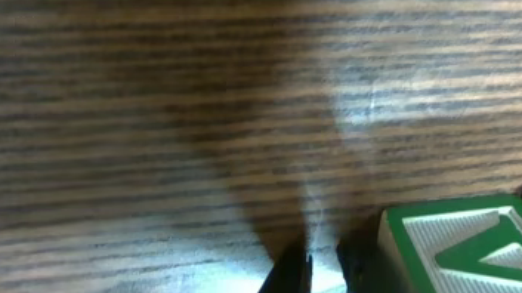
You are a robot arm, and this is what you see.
Seen from the camera, the green-edged block located at (503, 289) lies at a depth of 8.0 cm.
The left/right displacement of the green-edged block located at (503, 289) relative to the tool tip is 3.1 cm right.
